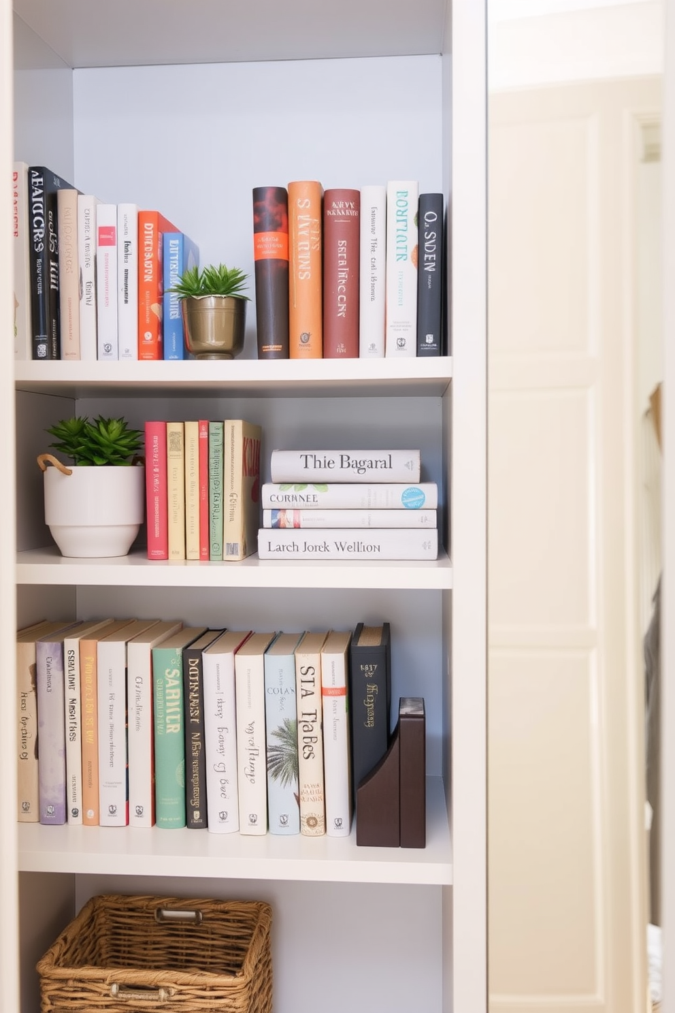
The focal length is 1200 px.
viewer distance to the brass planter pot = 4 ft
